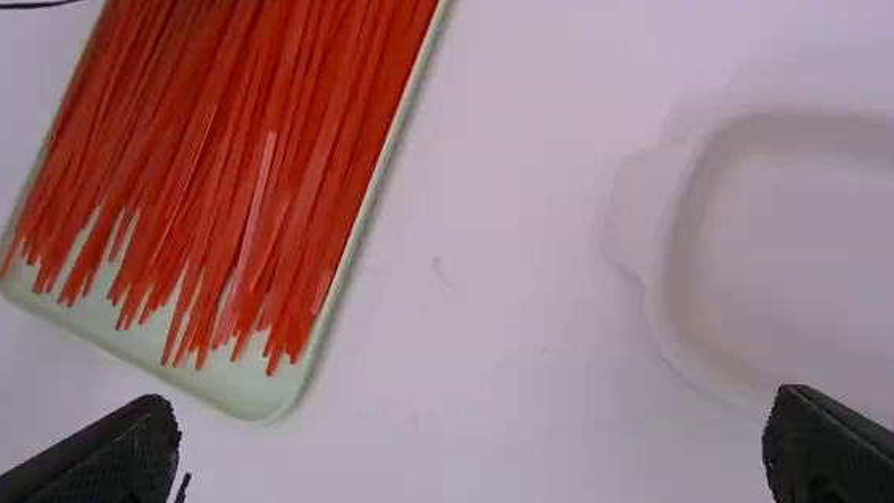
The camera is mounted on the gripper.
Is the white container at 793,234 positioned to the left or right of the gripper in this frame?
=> right
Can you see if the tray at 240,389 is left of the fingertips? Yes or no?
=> Yes.
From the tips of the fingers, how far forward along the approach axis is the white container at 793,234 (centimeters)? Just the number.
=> 19.7
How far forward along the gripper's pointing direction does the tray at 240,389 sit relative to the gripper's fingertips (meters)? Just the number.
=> 0.210
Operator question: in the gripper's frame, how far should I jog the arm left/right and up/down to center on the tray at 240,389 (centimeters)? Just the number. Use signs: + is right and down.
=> -13.8, 19.0
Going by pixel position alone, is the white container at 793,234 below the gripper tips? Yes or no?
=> No.
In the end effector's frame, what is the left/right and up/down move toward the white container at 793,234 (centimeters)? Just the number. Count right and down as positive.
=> 15.8, 7.7
